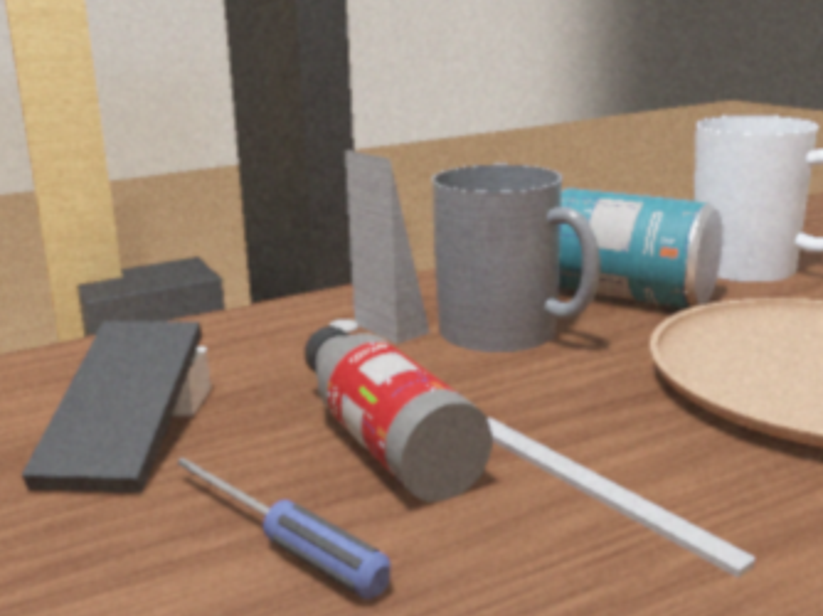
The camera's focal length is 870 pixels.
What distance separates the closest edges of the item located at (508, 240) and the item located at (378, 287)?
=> ~0.6 cm
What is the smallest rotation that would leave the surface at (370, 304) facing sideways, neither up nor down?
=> ~0 degrees
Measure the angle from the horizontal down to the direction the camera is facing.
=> ~21 degrees
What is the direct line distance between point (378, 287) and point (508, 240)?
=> ~9.6 cm
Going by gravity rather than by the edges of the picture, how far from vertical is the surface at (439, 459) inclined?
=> ~0 degrees
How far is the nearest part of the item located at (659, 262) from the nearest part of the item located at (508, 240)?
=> ~2.7 cm
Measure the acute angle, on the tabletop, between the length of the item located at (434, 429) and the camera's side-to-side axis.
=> ~61 degrees
